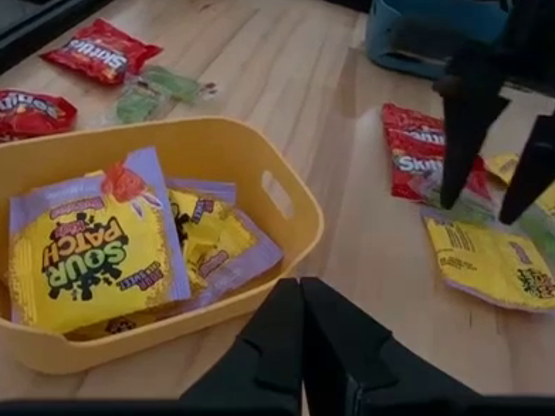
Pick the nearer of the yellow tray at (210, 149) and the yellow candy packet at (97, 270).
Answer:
yellow candy packet
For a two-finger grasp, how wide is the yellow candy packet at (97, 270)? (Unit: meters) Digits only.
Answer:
0.073
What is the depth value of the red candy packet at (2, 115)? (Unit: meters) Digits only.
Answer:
0.294
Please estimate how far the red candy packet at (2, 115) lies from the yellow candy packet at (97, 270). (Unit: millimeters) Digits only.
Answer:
164
